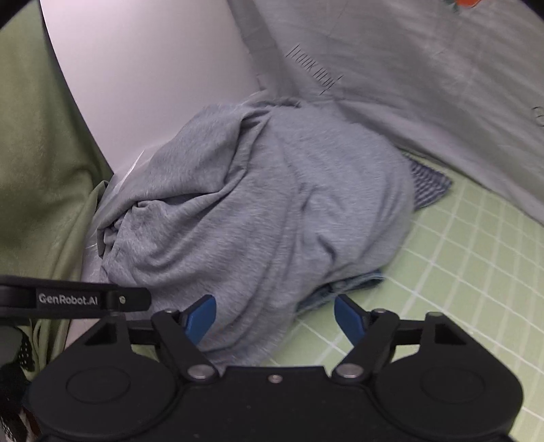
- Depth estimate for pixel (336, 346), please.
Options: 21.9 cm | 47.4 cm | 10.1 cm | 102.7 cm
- 21.9 cm
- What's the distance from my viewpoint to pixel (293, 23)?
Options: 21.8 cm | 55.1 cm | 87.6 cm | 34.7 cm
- 34.7 cm
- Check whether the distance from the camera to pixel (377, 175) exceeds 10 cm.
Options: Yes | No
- Yes
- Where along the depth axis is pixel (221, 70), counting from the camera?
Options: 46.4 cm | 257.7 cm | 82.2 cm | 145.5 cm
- 46.4 cm
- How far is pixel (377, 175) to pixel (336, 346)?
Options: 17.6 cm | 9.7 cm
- 17.6 cm
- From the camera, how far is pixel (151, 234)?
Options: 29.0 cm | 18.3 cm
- 18.3 cm
